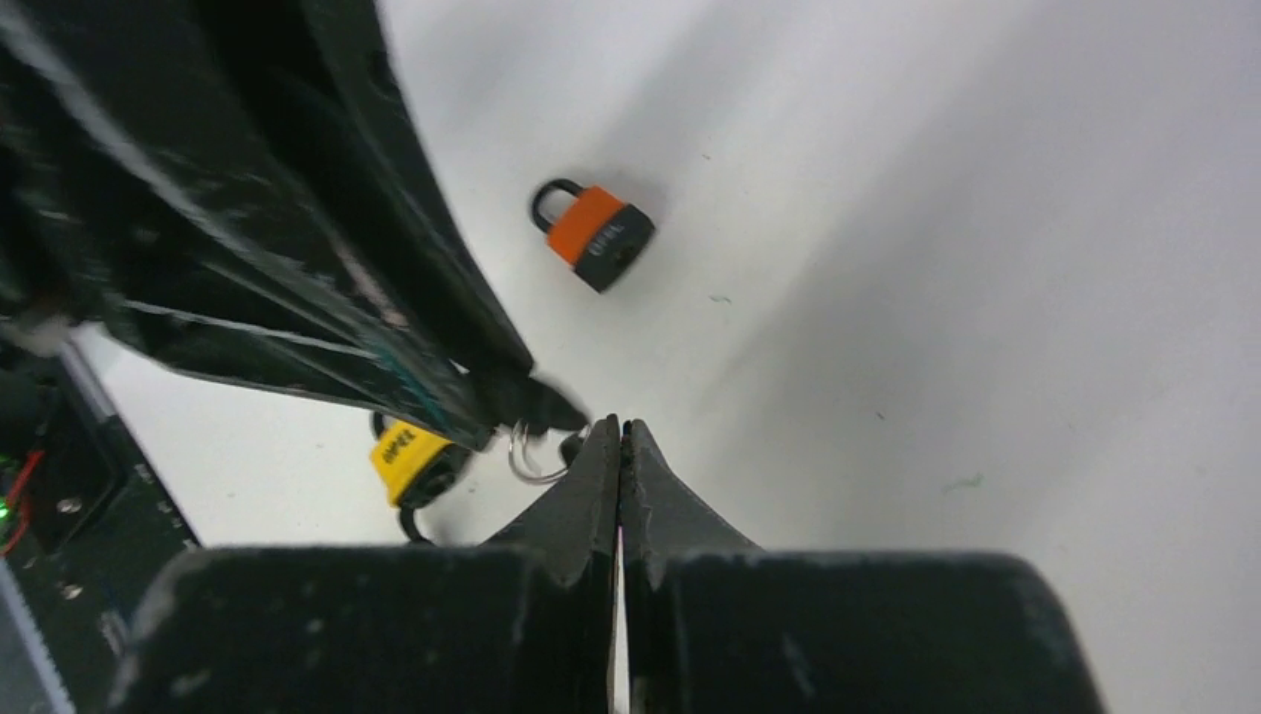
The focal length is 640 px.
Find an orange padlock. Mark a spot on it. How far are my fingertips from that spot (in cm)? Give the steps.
Where the fingertips would meet: pixel (620, 431), depth ≈ 15.0 cm
Orange padlock: pixel (601, 229), depth ≈ 32.5 cm
Forward = object depth - fingertip depth = 32.5 - 15.0 = 17.5 cm
Right of the fingertips ≈ -1.1 cm
Down from the fingertips ≈ -8.2 cm
Total distance = √(forward² + right² + down²) = √(17.5² + (-1.1)² + (-8.2)²) = 19.4 cm
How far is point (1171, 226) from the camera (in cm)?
27.0
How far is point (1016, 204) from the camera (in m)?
0.291
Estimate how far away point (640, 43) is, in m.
0.372
